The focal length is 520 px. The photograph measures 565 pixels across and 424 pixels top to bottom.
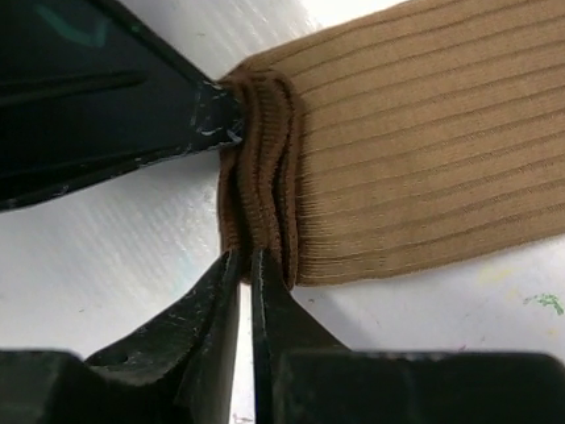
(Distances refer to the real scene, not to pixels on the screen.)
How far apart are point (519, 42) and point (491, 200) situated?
0.151ft

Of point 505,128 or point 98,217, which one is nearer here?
point 505,128

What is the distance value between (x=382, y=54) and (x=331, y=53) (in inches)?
0.62

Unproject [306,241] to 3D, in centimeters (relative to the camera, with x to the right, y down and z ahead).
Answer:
(0.7, 0.9, 16.7)

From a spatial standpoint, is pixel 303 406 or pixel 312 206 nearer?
pixel 303 406

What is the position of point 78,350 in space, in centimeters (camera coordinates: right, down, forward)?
(-7.9, 5.4, 19.8)

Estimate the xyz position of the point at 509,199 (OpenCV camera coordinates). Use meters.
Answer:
(0.066, -0.004, 0.153)

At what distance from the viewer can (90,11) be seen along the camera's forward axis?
118 millimetres

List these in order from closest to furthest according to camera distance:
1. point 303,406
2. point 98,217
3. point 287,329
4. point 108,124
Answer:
point 303,406, point 287,329, point 108,124, point 98,217

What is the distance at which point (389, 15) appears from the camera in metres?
0.16

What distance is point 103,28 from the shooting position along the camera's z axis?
0.397 feet

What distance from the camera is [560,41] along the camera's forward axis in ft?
0.48

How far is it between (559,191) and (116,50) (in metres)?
0.13

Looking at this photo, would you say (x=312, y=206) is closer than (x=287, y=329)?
No

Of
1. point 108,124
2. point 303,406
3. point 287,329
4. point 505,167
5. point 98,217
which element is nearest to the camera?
point 303,406

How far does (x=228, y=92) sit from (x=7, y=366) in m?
0.12

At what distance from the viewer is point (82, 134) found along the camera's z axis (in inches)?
4.98

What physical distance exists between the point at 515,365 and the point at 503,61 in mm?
138

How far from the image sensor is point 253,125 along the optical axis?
16.0 cm

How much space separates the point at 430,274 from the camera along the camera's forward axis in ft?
0.53

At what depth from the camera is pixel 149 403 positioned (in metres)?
0.06

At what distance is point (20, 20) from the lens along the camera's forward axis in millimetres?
110

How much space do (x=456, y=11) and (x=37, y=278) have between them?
0.579 feet
